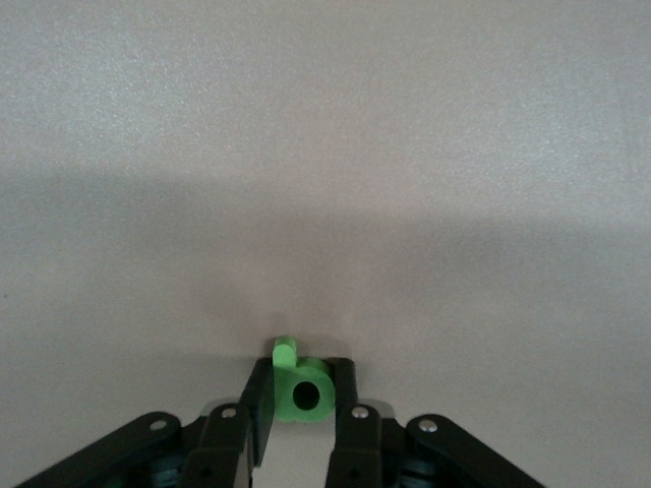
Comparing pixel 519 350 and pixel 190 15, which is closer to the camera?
pixel 190 15

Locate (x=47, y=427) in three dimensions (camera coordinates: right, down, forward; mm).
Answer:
(-116, 74, 161)

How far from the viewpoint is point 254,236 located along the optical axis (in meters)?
0.15

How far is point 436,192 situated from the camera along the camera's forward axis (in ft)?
0.48

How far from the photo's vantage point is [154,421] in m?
0.11

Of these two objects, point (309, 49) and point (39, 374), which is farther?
point (39, 374)

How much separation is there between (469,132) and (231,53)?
89 millimetres

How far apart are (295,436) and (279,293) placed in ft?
0.20

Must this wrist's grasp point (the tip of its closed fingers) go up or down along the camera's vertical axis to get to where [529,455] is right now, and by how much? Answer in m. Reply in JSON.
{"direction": "down", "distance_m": 0.026}

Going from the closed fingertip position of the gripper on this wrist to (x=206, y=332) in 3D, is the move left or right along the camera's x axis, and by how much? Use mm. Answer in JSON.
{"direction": "left", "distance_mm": 37}

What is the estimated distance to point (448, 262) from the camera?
0.15m

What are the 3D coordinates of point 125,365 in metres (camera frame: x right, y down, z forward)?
(-0.081, 0.047, 0.156)

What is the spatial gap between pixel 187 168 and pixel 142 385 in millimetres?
89

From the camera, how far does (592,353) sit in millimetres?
157

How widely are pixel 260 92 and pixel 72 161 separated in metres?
0.07

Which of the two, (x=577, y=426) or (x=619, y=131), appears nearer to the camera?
(x=619, y=131)

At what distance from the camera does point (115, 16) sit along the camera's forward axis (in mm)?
134

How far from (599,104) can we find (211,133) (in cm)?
14.0

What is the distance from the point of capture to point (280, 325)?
15.4 cm

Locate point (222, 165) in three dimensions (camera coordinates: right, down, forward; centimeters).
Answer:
(-3.9, -3.0, 14.3)

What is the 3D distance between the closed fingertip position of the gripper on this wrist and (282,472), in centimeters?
3.4

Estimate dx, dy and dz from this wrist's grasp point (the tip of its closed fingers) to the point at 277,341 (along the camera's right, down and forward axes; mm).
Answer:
(-10, -26, -12)

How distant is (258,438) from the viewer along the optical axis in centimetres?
12.6

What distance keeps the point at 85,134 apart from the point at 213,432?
0.11 meters

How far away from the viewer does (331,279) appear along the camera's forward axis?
15.1cm
